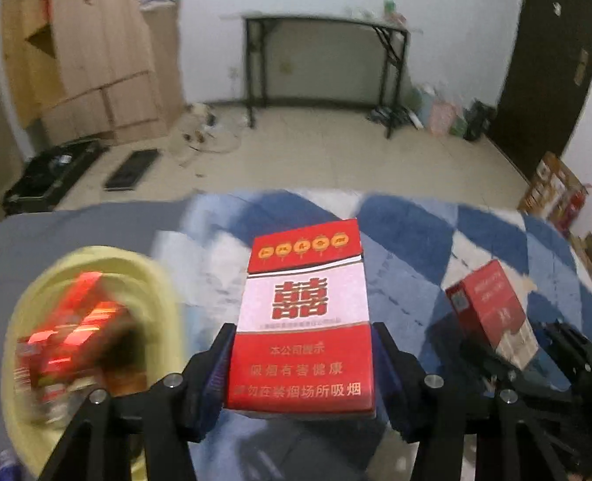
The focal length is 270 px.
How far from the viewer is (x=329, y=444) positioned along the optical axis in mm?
170

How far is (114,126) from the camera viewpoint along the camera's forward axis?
4.585 ft

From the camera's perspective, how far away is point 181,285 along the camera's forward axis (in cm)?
24.3

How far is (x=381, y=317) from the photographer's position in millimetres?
236

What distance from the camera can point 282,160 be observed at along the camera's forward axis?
1.39 metres

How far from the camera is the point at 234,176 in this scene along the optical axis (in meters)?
1.28

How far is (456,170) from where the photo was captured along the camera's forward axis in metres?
1.47

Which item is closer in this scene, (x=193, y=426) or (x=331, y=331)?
(x=193, y=426)

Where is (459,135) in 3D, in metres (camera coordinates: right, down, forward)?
(1.297, -0.875, 1.790)

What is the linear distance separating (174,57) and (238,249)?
1909mm

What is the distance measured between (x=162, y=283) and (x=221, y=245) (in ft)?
0.27

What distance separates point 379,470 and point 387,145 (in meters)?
1.73

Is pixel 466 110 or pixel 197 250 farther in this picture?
pixel 466 110

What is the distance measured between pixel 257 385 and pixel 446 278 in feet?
0.81

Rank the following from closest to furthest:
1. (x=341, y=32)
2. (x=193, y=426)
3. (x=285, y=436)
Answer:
(x=193, y=426)
(x=285, y=436)
(x=341, y=32)

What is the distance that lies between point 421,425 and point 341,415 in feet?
0.10

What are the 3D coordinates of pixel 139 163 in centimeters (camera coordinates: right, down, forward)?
(-87.0, -44.3, 129.5)

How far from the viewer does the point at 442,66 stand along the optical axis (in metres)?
1.55

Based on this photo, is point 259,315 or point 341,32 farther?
point 341,32

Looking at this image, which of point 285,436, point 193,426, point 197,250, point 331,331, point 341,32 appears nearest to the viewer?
point 193,426

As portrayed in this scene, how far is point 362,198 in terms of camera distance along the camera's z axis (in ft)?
1.10

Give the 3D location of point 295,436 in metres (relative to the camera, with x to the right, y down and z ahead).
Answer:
(-0.001, 0.154, 0.174)

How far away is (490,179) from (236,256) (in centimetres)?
183.1
